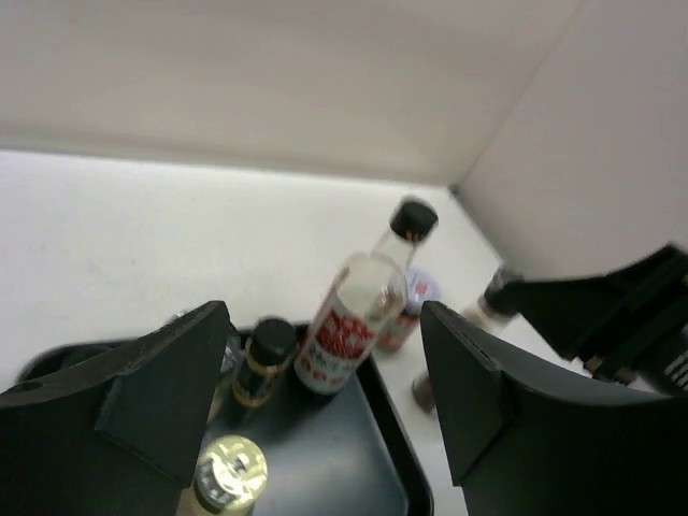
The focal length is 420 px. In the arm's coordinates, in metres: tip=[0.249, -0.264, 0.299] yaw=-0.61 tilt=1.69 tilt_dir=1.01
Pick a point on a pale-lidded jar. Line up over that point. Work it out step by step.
Pale-lidded jar: at (228, 473)
Spot straight below the gripper: (225, 486)
Gap right in the picture ~ 0.001 m
Gap up in the picture ~ 0.008 m
Picture right, in the arm's axes = (cos(yaw), sin(yaw)) = (cos(-0.61), sin(-0.61)) = (0.820, -0.573)
Picture up, in the arm's axes = (-sin(yaw), cos(yaw)) = (0.573, 0.820)
Move = gap right * picture right + gap up * picture up = 0.001 * (0.820, -0.573) + 0.008 * (0.573, 0.820) = (0.005, 0.006) m
Target = tip + move = (0.249, -0.264) + (0.005, 0.006) = (0.254, -0.258) m
Length of the move = sqrt(0.005**2 + 0.006**2) = 0.008 m
Lined up already (within 0.02 m)? 0.008 < 0.02, so yes
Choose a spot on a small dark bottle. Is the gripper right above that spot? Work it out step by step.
Small dark bottle: at (263, 360)
Spot straight below the gripper: (225, 486)
Gap right in the picture ~ 0.015 m
Gap up in the picture ~ 0.111 m
Picture right, in the arm's axes = (cos(yaw), sin(yaw)) = (cos(-0.61), sin(-0.61)) = (0.820, -0.573)
Picture up, in the arm's axes = (-sin(yaw), cos(yaw)) = (0.573, 0.820)
Move = gap right * picture right + gap up * picture up = 0.015 * (0.820, -0.573) + 0.111 * (0.573, 0.820) = (0.076, 0.082) m
Target = tip + move = (0.249, -0.264) + (0.076, 0.082) = (0.325, -0.182) m
Length of the move = sqrt(0.076**2 + 0.082**2) = 0.112 m
Lined up (within 0.02 m)? 0.112 >= 0.02, so no
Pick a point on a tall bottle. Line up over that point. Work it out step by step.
Tall bottle: at (349, 334)
Spot straight below the gripper: (225, 486)
Gap right in the picture ~ 0.080 m
Gap up in the picture ~ 0.128 m
Picture right, in the arm's axes = (cos(yaw), sin(yaw)) = (cos(-0.61), sin(-0.61)) = (0.820, -0.573)
Picture up, in the arm's axes = (-sin(yaw), cos(yaw)) = (0.573, 0.820)
Move = gap right * picture right + gap up * picture up = 0.080 * (0.820, -0.573) + 0.128 * (0.573, 0.820) = (0.139, 0.059) m
Target = tip + move = (0.249, -0.264) + (0.139, 0.059) = (0.388, -0.205) m
Length of the move = sqrt(0.139**2 + 0.059**2) = 0.151 m
Lined up already (within 0.02 m)? 0.151 >= 0.02, so no
